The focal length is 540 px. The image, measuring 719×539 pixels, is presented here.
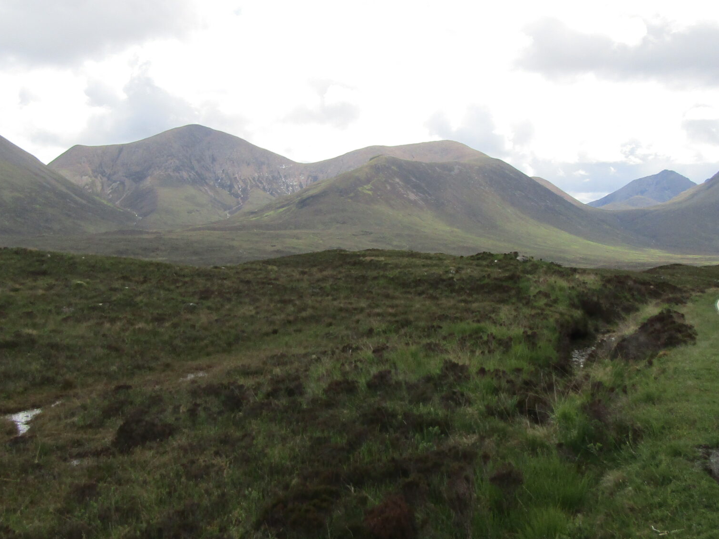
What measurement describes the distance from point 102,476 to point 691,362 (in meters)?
13.9

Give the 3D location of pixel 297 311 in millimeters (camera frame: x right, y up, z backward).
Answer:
(-3425, -2311, -30093)

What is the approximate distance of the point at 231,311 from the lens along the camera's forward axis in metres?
30.4

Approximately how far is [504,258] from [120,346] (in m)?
31.2

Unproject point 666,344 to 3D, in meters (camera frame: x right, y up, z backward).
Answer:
(9.60, -2.35, -17.19)

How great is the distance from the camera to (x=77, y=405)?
15.8 metres

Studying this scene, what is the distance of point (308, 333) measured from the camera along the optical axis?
25217 mm

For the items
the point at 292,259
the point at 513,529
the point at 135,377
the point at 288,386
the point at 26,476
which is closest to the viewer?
the point at 513,529

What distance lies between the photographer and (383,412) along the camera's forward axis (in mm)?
11252

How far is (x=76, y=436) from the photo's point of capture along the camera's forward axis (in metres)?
13.1

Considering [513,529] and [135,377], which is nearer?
[513,529]

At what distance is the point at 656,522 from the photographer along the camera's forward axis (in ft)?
19.3

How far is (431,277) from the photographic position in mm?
37343

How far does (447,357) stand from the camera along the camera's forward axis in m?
15.2

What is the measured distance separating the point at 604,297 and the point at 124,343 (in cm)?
2368

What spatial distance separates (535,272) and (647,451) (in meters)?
30.4

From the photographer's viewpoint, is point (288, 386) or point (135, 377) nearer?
point (288, 386)

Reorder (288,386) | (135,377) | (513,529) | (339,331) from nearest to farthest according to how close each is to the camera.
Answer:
(513,529) → (288,386) → (135,377) → (339,331)

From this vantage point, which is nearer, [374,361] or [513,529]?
[513,529]

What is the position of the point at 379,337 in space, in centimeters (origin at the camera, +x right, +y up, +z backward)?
(77, -263, -2117)

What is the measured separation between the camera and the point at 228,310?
3063 centimetres

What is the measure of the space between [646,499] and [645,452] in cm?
172

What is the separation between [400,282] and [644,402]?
1066 inches
